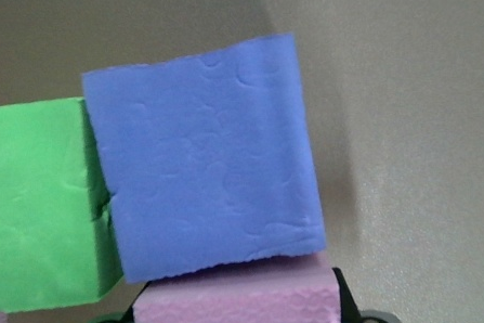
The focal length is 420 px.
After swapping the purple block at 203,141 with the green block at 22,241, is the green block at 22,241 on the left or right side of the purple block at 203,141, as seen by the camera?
right
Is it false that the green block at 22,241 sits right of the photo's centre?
yes
